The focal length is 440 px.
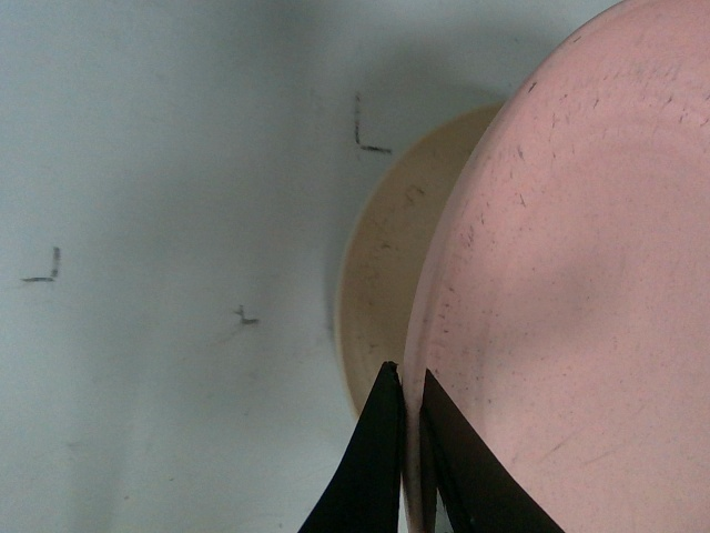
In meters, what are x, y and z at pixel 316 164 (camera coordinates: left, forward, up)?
(0.019, 0.225, 0.055)

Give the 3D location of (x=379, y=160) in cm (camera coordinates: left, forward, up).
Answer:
(-1.3, 23.3, 5.9)

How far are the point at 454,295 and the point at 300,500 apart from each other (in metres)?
0.149

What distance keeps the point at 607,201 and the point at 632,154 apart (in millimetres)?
20

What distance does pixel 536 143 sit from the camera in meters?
0.126

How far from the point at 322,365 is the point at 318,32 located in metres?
0.172

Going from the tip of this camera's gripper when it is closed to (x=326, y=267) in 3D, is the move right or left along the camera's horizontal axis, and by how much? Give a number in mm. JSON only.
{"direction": "left", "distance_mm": 23}

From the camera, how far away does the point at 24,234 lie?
0.191 meters

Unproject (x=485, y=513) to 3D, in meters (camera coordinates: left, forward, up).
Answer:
(-0.018, 0.061, -0.033)

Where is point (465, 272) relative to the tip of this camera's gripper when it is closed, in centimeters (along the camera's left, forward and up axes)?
(-2.1, 1.7, 2.1)

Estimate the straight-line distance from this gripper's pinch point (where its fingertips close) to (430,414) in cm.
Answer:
2.2

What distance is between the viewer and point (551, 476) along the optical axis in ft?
0.435

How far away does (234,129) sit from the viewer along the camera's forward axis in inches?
8.51

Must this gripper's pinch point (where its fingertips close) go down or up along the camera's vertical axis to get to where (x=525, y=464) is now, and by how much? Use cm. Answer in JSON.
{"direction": "down", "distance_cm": 3.5}

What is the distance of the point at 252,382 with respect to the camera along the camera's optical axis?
20.9 cm

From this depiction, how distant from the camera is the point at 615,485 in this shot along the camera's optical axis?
142 millimetres

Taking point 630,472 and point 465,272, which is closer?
point 465,272

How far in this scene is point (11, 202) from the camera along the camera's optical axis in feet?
0.627

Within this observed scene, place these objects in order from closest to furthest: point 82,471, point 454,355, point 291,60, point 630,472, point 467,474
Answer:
point 467,474 → point 454,355 → point 630,472 → point 82,471 → point 291,60

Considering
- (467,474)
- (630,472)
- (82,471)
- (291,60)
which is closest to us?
(467,474)

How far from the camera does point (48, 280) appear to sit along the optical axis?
19.2 cm

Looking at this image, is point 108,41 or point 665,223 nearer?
point 665,223

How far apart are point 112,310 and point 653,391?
0.709ft

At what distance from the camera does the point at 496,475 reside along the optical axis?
68mm

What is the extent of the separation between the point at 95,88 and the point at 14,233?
0.075 metres

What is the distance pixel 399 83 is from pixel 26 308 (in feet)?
0.690

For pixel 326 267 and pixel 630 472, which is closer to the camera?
pixel 630 472
